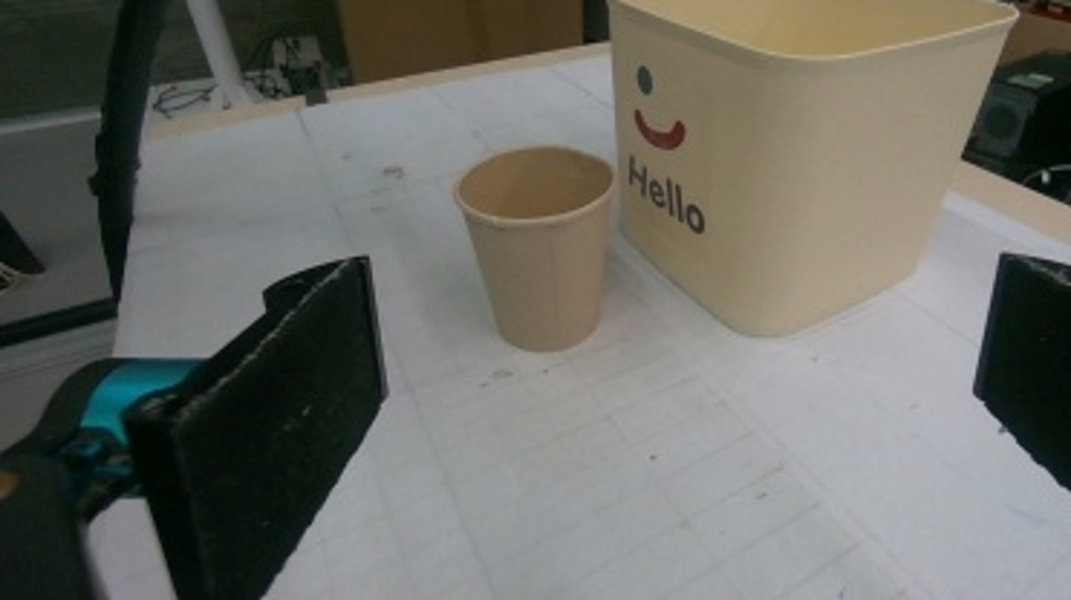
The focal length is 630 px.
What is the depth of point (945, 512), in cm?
23.6
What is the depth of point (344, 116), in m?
0.577
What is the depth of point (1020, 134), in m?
1.641
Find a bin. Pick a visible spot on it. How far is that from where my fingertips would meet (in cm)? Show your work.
Where the fingertips would meet: at (660, 290), depth ≈ 11.2 cm
Bin: at (801, 142), depth ≈ 25.4 cm
Forward = object depth - fingertip depth = 25.4 - 11.2 = 14.2 cm
Right of the fingertips ≈ 6.8 cm
Down from the fingertips ≈ -5.1 cm
Total distance = √(forward² + right² + down²) = √(14.2² + 6.8² + (-5.1)²) = 16.5 cm
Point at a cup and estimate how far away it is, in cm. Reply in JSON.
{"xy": [541, 246], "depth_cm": 26.7}
